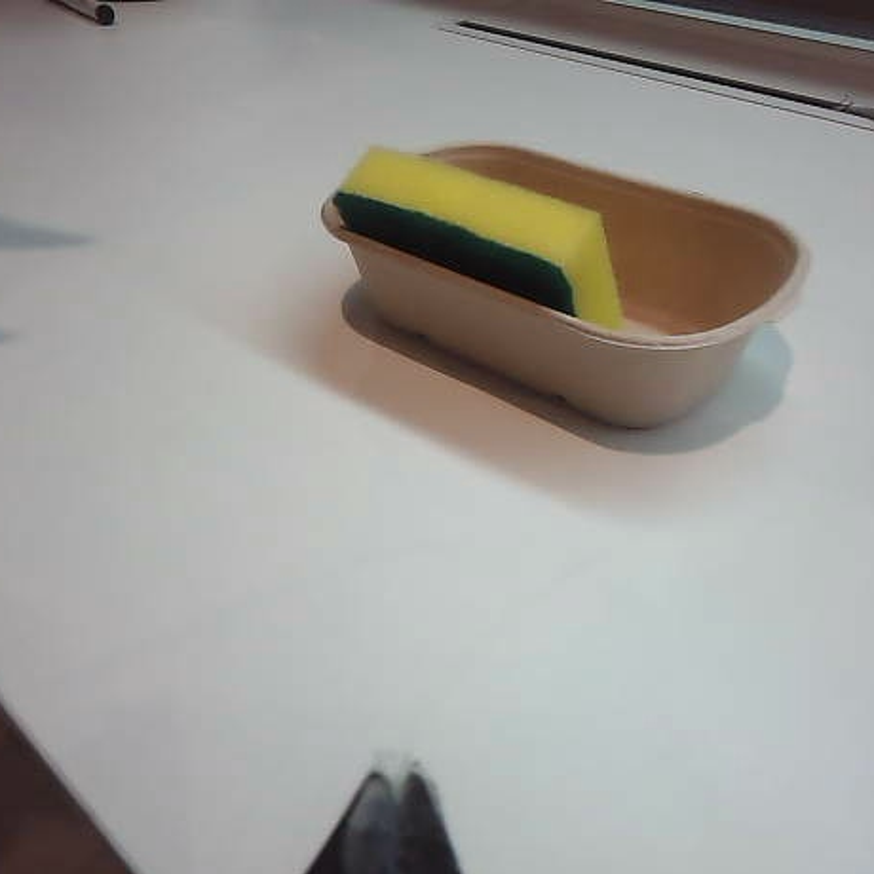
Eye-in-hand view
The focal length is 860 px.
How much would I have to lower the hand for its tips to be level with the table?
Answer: The drop is 4.3 inches.
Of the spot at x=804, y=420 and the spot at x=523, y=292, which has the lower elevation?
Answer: It's the spot at x=804, y=420.
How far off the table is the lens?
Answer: The camera is at 7.8 inches.
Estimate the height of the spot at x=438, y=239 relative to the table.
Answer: Its height is 2.1 inches.
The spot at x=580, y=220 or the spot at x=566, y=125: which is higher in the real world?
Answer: It's the spot at x=580, y=220.
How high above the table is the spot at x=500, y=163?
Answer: Its height is 1.6 inches.
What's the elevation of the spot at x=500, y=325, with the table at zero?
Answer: It's 1.1 inches up.
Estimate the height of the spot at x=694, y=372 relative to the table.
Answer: Its height is 1.1 inches.
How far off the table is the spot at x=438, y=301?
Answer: It's 1.0 inches up.
